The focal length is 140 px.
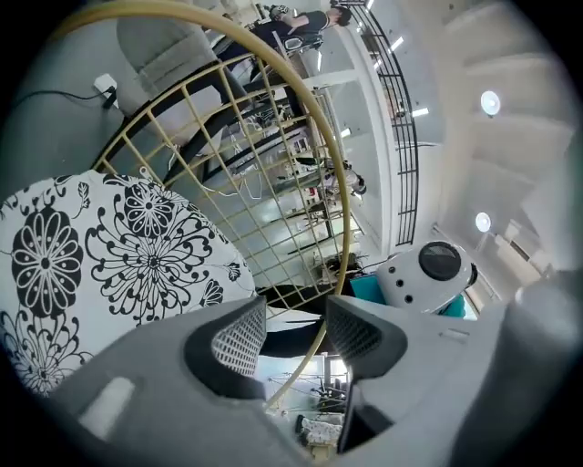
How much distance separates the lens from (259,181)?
5.375 ft

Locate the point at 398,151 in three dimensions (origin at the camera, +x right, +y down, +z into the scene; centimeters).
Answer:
(271.1, -202.0, 274.9)

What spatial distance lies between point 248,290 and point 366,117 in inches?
154.54

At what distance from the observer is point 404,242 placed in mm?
4078

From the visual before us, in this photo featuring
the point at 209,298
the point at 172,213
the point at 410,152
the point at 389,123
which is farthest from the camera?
the point at 410,152

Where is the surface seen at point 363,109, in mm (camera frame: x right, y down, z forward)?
(1641, -2794, 2375)

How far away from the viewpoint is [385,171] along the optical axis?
284.4cm

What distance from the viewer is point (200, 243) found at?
0.486 ft

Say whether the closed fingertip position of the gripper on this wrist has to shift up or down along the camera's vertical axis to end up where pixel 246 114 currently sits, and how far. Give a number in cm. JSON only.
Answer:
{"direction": "up", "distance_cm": 93.9}

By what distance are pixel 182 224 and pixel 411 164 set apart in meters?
4.609

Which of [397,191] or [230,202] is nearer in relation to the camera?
[230,202]

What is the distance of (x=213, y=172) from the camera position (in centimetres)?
72.9

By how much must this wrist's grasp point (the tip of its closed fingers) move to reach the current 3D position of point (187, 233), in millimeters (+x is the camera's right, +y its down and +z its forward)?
(-131, -50, 28)

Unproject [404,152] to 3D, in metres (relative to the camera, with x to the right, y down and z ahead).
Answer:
(2.880, -2.017, 2.725)

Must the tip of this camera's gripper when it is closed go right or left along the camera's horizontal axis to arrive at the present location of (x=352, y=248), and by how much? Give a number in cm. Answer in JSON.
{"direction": "right", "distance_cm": 205.8}

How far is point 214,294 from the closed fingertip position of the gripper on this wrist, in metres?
0.151

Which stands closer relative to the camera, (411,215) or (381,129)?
(381,129)

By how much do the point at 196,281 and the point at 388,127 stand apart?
3.838 m

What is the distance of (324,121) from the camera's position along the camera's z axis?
13.2 cm

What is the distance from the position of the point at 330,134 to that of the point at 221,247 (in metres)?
0.196

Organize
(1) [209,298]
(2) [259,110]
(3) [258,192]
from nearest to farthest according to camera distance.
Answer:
(1) [209,298]
(2) [259,110]
(3) [258,192]

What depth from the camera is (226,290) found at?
0.630 ft

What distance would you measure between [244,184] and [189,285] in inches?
50.14

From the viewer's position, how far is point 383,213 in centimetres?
343.3

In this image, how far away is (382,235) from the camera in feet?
12.424

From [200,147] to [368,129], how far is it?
3801mm

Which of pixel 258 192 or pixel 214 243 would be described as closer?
pixel 214 243
